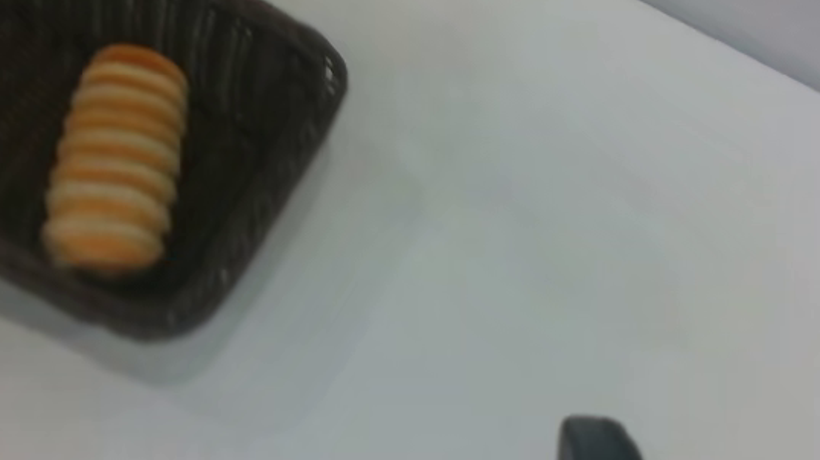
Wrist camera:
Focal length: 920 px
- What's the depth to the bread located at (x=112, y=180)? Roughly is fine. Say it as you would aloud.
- Nineteen inches.
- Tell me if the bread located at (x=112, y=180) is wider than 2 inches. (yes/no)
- Yes.
